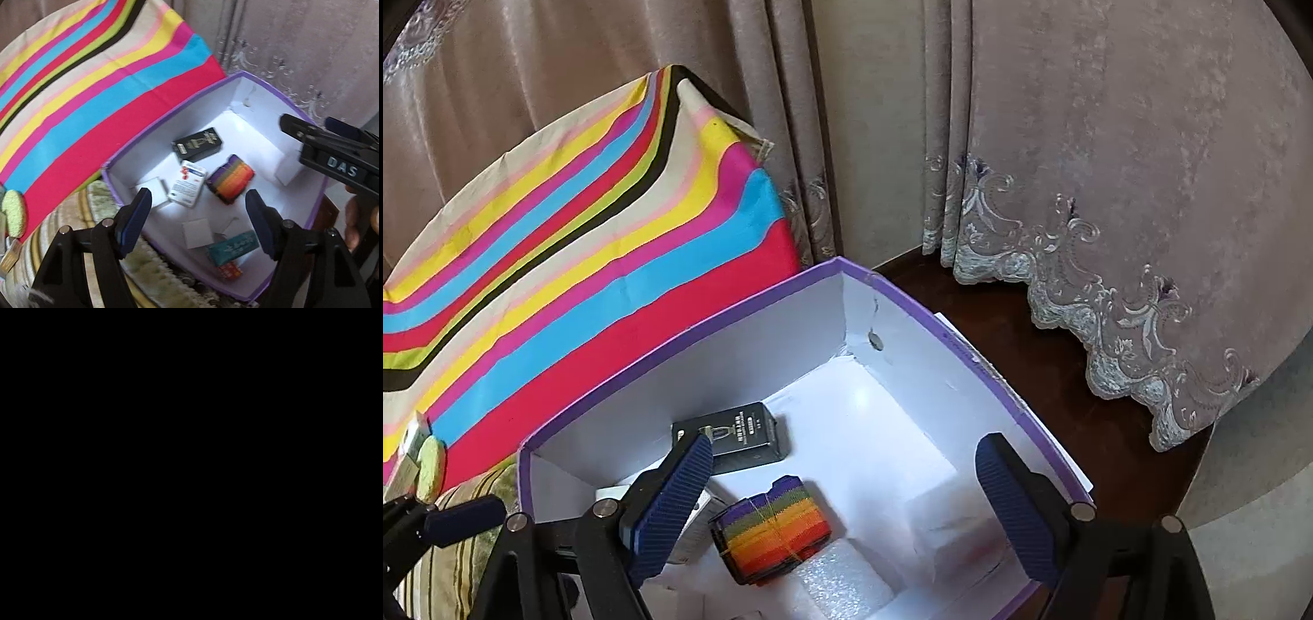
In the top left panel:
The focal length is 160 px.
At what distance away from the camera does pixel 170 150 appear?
0.988ft

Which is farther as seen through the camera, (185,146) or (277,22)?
(277,22)

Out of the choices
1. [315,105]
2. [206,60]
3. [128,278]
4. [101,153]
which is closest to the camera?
[128,278]

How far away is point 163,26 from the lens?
0.286 meters

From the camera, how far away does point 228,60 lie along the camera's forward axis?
892 mm

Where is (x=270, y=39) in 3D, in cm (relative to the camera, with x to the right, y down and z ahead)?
(42.7, -61.3, 63.4)

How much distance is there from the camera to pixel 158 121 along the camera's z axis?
0.212 m

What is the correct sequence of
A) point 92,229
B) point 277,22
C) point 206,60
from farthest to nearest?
point 277,22 > point 206,60 > point 92,229

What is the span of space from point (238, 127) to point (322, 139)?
27.8 cm

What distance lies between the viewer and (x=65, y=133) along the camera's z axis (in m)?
0.205

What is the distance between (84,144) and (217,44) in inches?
38.54

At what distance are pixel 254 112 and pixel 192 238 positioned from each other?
10.94 inches

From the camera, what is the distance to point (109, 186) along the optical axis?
0.556 feet

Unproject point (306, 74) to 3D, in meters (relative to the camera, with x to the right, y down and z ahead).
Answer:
(0.602, -0.409, 0.610)

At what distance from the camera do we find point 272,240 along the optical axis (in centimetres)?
6.3

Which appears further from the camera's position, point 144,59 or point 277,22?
point 277,22

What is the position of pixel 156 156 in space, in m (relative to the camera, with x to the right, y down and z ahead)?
(-0.056, 0.004, 0.271)

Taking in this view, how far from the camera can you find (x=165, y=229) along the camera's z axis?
24.4cm

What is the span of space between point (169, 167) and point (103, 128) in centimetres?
13.8

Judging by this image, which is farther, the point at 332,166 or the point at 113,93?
the point at 113,93

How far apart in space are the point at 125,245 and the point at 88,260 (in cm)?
7.8

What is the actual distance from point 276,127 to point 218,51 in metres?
0.831

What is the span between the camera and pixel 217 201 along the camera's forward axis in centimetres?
27.0
